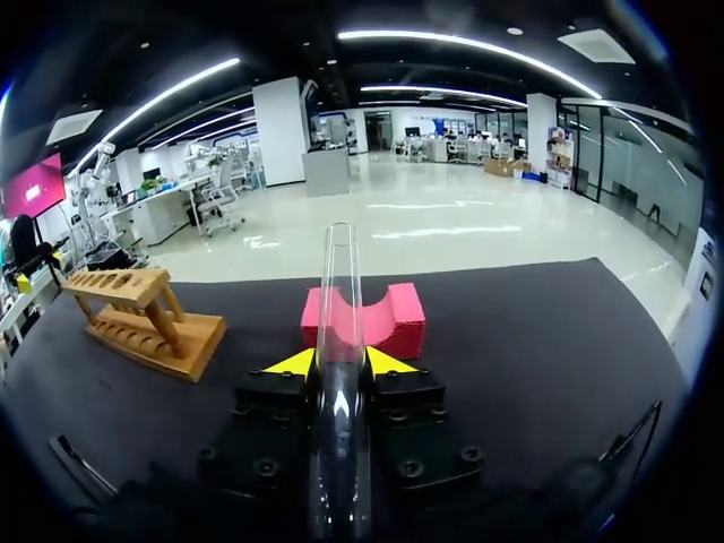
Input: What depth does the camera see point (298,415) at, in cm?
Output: About 6.6 centimetres.
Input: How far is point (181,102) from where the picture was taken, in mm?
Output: The camera is 3179 millimetres from point (181,102).
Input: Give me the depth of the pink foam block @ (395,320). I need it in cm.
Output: I'd estimate 14.4 centimetres.
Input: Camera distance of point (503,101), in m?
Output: The depth is 4.005 metres.
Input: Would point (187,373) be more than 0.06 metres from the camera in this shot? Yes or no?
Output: Yes.
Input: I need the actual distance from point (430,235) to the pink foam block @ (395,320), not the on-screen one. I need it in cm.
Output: It's about 225.6 centimetres.
